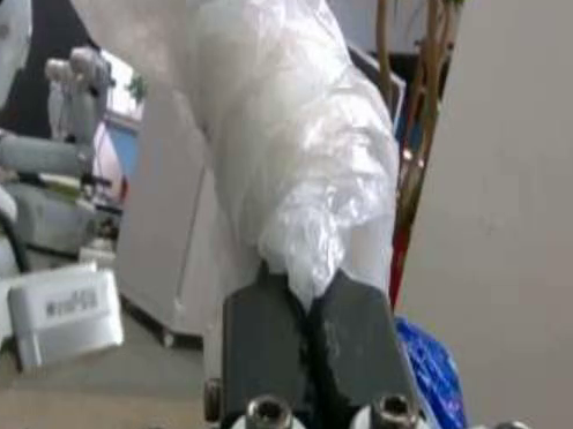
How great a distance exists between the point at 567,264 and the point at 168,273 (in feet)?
4.746

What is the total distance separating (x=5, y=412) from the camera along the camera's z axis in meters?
1.195

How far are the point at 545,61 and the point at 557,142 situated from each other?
9.10 inches

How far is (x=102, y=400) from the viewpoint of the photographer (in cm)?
146.7

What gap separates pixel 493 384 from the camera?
206.5 centimetres

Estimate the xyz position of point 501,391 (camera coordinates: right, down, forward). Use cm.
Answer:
(77.1, 48.2, 204.3)

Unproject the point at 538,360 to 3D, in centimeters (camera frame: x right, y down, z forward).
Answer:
(86.5, 38.1, 197.2)

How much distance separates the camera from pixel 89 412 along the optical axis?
138.0 centimetres

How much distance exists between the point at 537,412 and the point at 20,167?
8.271ft

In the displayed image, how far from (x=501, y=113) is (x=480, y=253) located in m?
0.400

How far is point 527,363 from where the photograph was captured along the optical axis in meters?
1.997

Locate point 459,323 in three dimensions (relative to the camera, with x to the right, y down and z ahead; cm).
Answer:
(65.8, 31.8, 218.6)

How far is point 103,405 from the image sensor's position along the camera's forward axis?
1.442m

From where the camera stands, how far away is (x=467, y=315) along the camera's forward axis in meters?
2.170

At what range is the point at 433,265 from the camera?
2.297m

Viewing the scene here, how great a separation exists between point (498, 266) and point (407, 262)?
352 mm

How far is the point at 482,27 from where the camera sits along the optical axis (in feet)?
7.552
